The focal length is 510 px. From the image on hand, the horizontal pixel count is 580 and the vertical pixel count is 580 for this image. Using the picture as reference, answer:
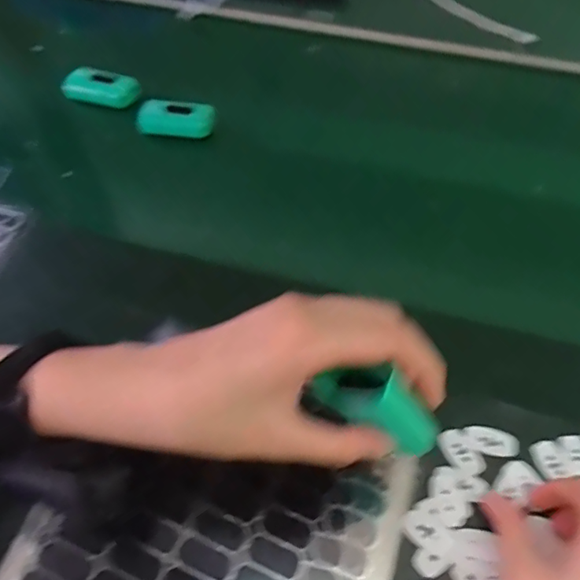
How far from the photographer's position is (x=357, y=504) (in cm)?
29.9

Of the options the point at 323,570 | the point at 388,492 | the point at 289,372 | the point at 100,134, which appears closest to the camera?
the point at 289,372

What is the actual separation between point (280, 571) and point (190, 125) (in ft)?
1.323

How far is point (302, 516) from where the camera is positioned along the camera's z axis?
291 millimetres

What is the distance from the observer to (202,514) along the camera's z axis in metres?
0.296

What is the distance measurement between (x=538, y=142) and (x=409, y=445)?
0.451m

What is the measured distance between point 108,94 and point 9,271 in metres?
0.232

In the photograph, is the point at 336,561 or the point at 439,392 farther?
the point at 336,561

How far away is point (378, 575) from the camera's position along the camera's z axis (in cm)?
28.0

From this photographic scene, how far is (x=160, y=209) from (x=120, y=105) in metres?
0.117

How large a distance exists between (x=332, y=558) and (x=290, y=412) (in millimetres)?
121

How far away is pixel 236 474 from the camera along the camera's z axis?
0.308m

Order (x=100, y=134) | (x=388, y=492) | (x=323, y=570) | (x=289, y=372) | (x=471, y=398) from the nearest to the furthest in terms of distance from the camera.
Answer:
(x=289, y=372), (x=323, y=570), (x=388, y=492), (x=471, y=398), (x=100, y=134)

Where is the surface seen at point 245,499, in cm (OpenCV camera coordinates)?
(-2.6, 12.4, 29.8)

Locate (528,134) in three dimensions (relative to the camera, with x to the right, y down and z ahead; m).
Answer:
(0.260, -0.168, 0.562)

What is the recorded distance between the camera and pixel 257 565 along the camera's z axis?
278 mm

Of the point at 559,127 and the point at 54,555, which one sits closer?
the point at 54,555

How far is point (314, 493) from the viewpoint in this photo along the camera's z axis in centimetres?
29.8

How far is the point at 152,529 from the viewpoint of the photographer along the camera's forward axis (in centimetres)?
29.2

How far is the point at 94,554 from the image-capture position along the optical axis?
283 mm

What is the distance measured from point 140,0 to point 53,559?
0.666m

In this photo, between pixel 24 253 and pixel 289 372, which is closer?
pixel 289 372

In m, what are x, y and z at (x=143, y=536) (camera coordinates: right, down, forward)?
(-0.084, 0.141, 0.290)
